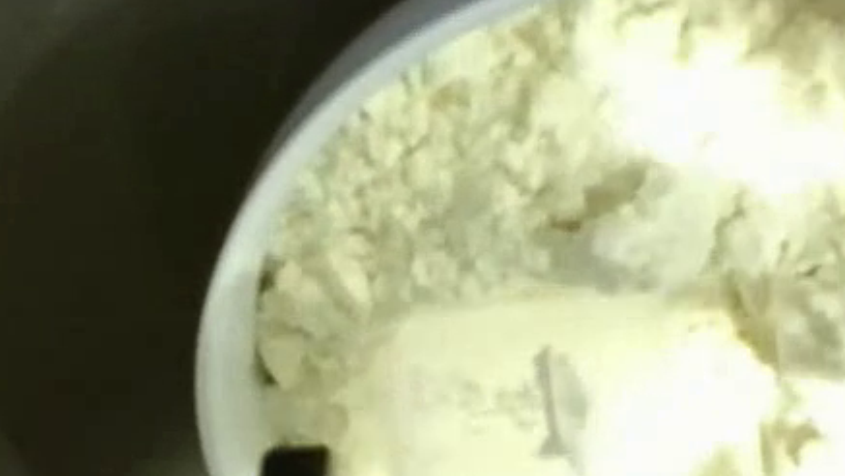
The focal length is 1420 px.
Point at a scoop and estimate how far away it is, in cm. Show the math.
Location: (573, 405)
Edges: (378, 439), (773, 404)
Size in the image = sqrt((773 - 378)^2 + (439 - 404)^2) = 397 px
Actual size ≈ 6.7 cm
Distance = focal length * actual size / size in the image = 1420 * 6.7 / 397 = 24.0 cm
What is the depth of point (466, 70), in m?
0.218
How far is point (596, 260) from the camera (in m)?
0.218
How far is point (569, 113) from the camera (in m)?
0.219
